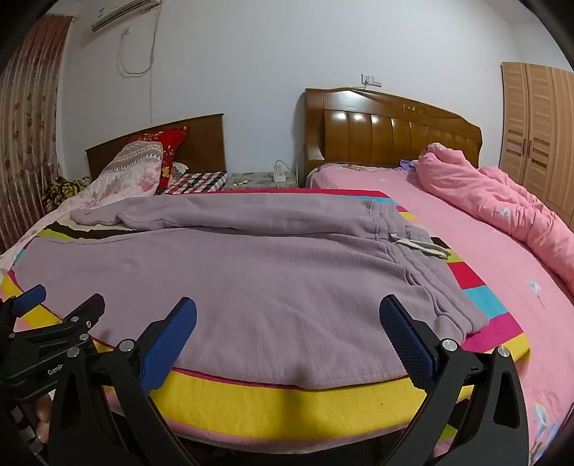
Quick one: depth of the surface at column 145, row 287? Approx. 0.249 m.
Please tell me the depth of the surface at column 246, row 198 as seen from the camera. Approx. 0.517 m.
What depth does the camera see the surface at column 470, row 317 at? Approx. 0.184 m.
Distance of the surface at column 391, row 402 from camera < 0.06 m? Nope.
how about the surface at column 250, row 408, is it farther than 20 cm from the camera Nope.
